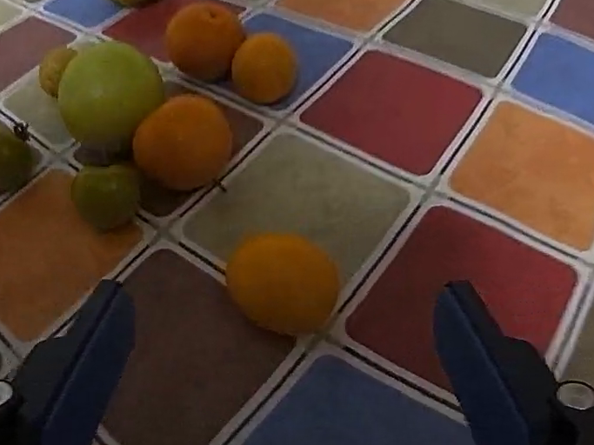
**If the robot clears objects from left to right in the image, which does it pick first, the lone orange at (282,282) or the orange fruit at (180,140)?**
the orange fruit

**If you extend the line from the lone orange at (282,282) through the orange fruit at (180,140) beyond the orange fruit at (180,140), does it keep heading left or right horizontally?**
left

